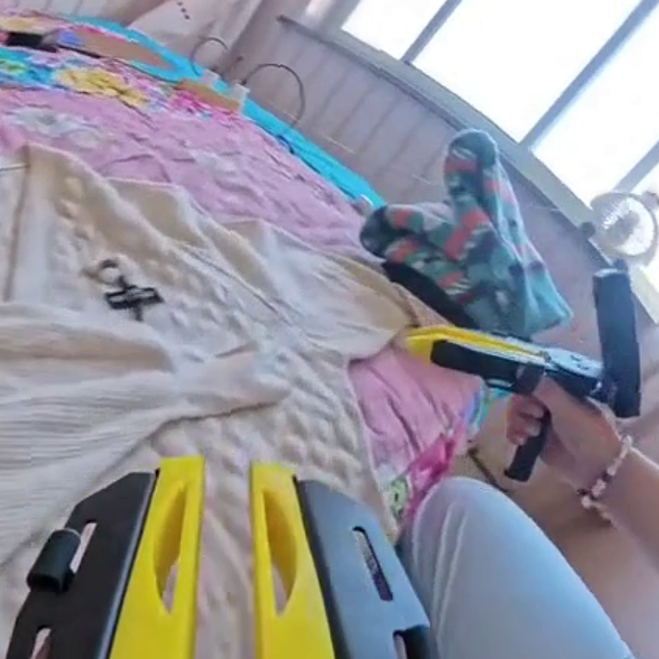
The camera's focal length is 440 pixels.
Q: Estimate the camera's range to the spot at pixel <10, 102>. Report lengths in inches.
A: around 22.6 inches
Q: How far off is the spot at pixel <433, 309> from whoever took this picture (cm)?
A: around 75.0 centimetres
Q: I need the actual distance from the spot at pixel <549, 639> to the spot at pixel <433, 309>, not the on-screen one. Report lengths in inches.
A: around 20.8 inches
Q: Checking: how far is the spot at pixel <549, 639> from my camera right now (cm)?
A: around 31.8 centimetres
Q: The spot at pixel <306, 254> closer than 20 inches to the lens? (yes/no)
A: no
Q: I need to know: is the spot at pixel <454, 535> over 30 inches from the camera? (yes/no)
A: no
